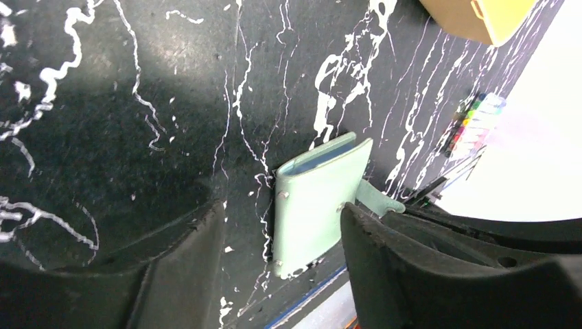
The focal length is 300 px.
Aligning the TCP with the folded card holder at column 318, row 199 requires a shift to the right.
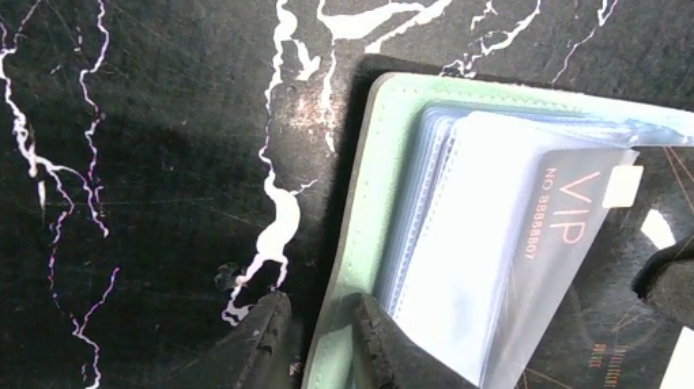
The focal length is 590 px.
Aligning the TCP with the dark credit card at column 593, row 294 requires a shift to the right.
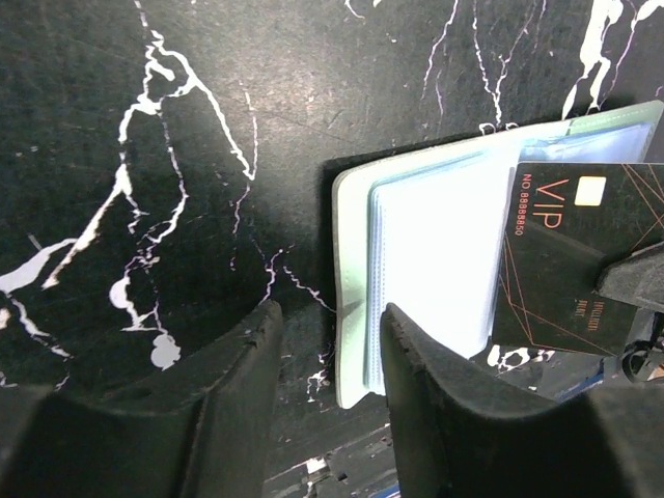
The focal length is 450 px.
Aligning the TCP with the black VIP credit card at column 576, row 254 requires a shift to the right.
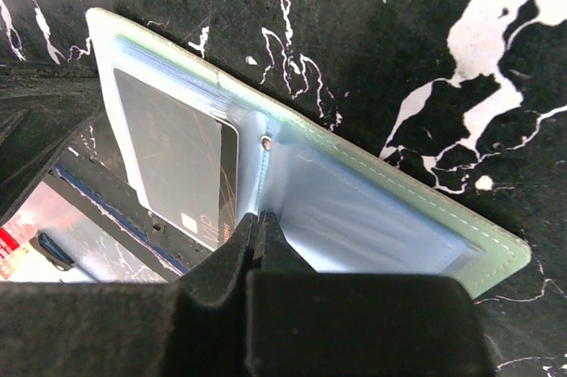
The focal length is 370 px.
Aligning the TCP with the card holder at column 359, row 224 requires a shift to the right.
